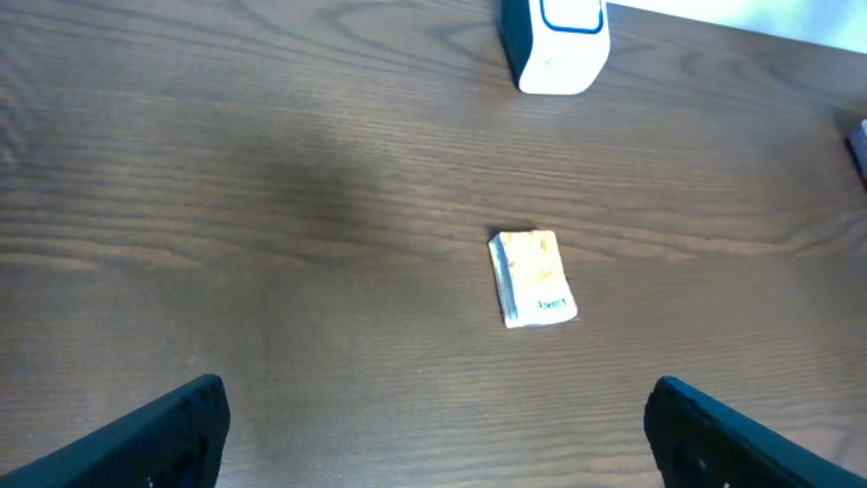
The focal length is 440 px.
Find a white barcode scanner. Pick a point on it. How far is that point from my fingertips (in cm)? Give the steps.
Where the fingertips would meet: pixel (432, 401), depth ≈ 9.5 cm
White barcode scanner: pixel (552, 29), depth ≈ 40.4 cm
Ahead = object depth − fingertip depth = 40.4 − 9.5 = 30.9 cm
Right of the fingertips ≈ 10.7 cm
Down from the fingertips ≈ -23.3 cm
Total distance = √(ahead² + right² + down²) = √(30.9² + 10.7² + (-23.3)²) = 40.2 cm
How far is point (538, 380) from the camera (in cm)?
34.3
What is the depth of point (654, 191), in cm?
45.8
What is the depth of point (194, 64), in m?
0.360
